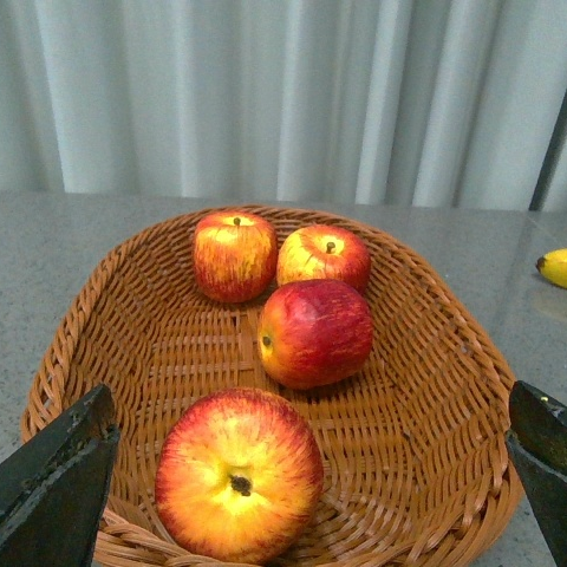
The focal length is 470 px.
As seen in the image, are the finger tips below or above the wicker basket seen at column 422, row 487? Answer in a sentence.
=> In the image, the finger tips are above the wicker basket seen at column 422, row 487.
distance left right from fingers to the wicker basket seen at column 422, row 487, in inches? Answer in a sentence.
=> Lining my fingers up with the wicker basket seen at column 422, row 487 takes a sideways move of 2.9 inches right.
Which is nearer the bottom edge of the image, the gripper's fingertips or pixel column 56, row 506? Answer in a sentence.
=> Pixel column 56, row 506 is nearer the bottom of the image than the gripper's fingertips.
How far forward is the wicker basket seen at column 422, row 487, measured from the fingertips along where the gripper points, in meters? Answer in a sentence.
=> Depth-wise, along the approach, the wicker basket seen at column 422, row 487 lies in front of the fingers by 0.077 meters.
